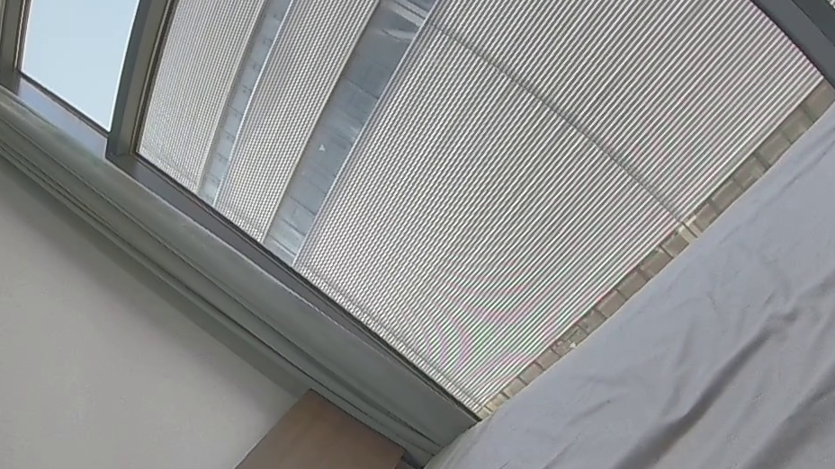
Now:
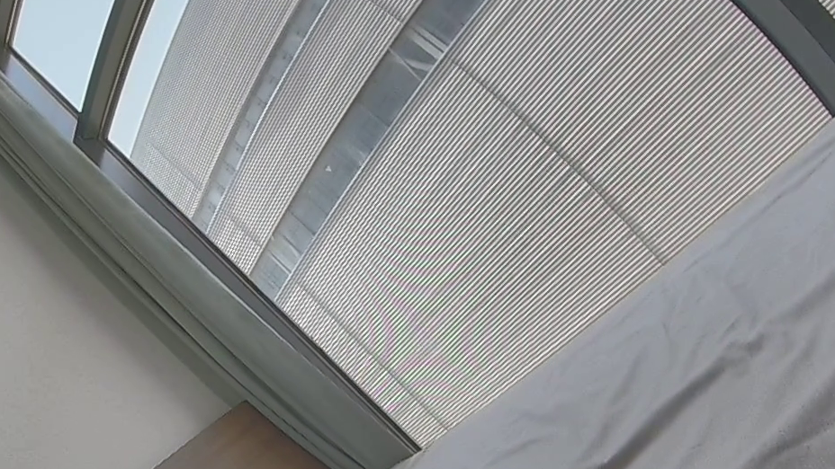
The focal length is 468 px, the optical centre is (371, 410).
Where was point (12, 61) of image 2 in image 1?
[24, 85]
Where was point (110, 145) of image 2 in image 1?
[141, 157]
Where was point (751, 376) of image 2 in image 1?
[790, 342]
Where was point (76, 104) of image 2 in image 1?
[102, 121]
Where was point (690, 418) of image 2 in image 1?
[747, 376]
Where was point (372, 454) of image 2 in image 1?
[436, 425]
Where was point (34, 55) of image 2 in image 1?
[46, 77]
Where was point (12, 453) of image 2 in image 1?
[103, 465]
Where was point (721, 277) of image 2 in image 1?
[753, 253]
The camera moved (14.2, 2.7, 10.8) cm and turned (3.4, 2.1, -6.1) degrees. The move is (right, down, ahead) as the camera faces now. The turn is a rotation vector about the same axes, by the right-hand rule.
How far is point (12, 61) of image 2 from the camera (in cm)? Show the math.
Same point in image 1: (24, 85)
Lens distortion: too large to triangulate
Depth by eye ≈ 142.2 cm
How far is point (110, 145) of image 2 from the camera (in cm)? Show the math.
Same point in image 1: (141, 157)
Lens distortion: too large to triangulate
Depth by eye ≈ 144.7 cm
